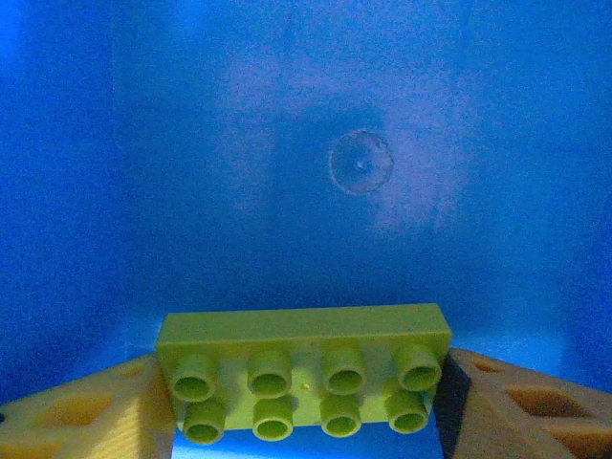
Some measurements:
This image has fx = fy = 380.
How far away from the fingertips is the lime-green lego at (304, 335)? Approx. 0.018 meters
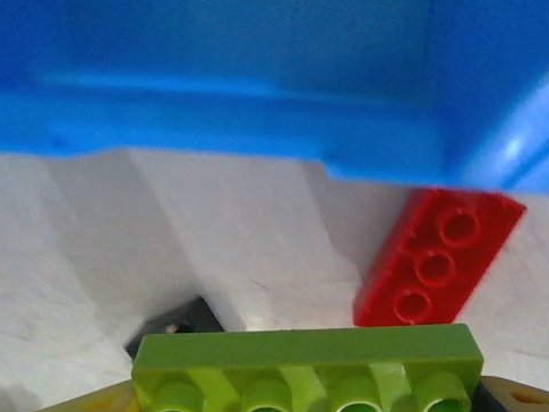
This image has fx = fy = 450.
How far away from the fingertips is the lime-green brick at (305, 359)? Approx. 0.018 meters
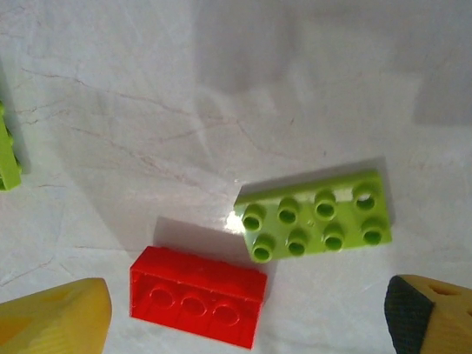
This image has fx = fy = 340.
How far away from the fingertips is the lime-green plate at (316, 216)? Approx. 0.059 meters
